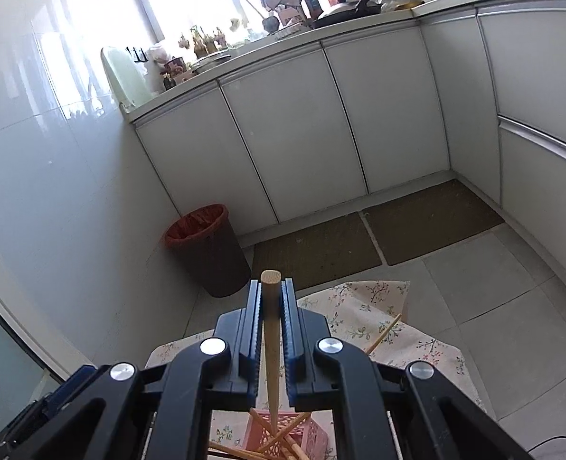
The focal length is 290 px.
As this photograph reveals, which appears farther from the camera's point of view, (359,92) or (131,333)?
(359,92)

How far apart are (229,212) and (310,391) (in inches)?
47.13

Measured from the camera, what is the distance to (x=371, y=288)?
0.579 m

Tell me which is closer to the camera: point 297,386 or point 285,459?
point 297,386

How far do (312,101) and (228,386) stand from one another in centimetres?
105.9

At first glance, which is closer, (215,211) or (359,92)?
(359,92)

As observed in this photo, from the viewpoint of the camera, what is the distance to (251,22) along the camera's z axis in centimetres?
132.1

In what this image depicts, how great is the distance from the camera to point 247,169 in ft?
3.714

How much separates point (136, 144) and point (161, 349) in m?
0.820

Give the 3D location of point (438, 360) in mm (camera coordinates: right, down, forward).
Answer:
(235, 197, 364)

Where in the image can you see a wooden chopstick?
(271, 345)

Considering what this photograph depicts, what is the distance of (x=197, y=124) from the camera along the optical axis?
1.028 meters

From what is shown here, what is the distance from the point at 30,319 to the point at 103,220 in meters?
0.469

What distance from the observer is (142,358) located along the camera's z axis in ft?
2.446

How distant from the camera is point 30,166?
20.23 inches

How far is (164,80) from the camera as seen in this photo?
1325mm

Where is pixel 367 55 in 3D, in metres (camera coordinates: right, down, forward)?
(0.313, -0.626, 0.890)

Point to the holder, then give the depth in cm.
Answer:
(291, 440), 27.5 cm

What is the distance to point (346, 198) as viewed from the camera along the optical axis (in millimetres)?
1209
